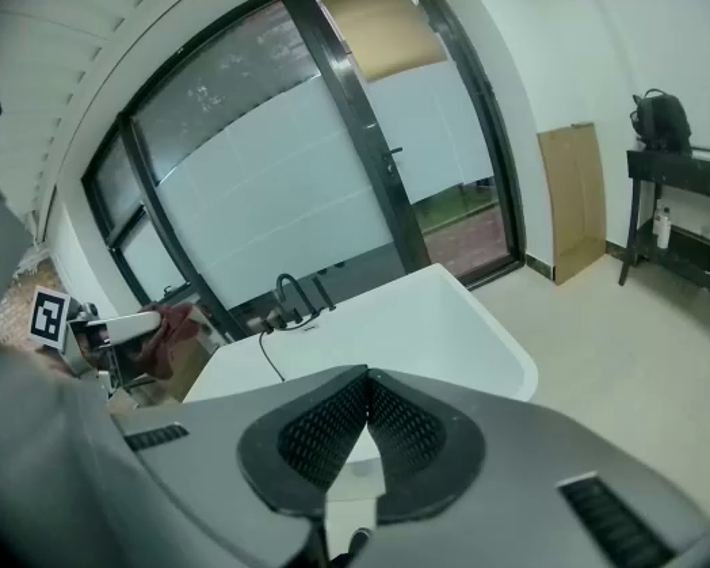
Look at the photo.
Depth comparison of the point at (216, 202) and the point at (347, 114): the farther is the point at (216, 202).
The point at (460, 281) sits 1.43 metres from the camera.
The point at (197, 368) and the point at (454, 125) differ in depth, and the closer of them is the point at (454, 125).
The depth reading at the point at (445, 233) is 1.31 metres.
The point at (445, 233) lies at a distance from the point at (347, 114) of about 0.99 metres.
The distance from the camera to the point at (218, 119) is 0.97 metres.
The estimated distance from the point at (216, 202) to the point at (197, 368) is 1.15 metres.
